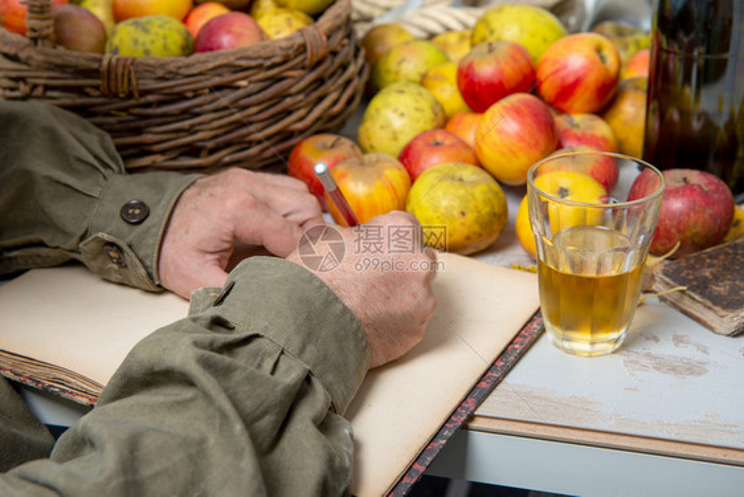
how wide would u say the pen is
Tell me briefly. The breadth of the pen is about 0.8 cm.
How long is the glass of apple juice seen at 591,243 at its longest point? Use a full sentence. The estimated length of the glass of apple juice seen at 591,243 is 11.8 cm.
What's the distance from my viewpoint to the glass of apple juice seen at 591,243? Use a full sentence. The glass of apple juice seen at 591,243 sits 66.2 cm from the camera.
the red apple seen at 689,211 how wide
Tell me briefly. The red apple seen at 689,211 measures 7.0 cm across.
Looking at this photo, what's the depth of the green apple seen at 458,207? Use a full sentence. The camera sees the green apple seen at 458,207 at a depth of 77.7 cm.
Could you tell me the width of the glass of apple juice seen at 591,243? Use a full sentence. From the image, the width of the glass of apple juice seen at 591,243 is estimated at 6.7 cm.
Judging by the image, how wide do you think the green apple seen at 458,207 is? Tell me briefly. The green apple seen at 458,207 measures 7.0 cm across.
